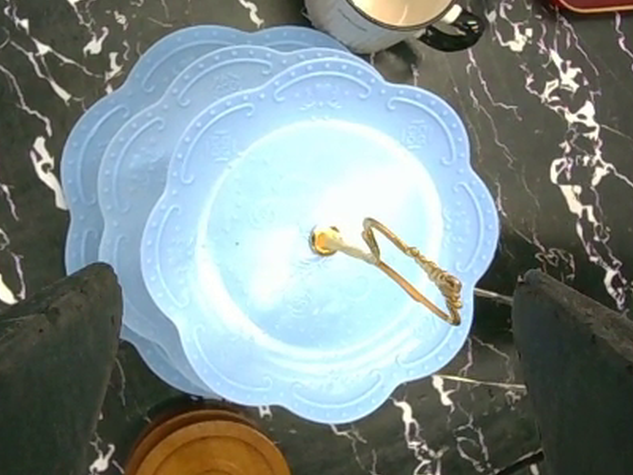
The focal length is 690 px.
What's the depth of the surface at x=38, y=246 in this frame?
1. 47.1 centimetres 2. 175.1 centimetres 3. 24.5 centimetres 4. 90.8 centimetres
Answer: 1. 47.1 centimetres
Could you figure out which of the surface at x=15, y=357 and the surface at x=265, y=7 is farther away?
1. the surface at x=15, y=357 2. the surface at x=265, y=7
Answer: 2. the surface at x=265, y=7
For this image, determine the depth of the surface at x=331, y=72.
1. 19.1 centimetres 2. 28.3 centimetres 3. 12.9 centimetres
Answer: 2. 28.3 centimetres
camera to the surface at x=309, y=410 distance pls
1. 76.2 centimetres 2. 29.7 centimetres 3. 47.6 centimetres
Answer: 2. 29.7 centimetres
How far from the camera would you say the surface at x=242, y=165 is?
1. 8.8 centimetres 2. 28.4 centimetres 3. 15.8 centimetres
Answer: 2. 28.4 centimetres
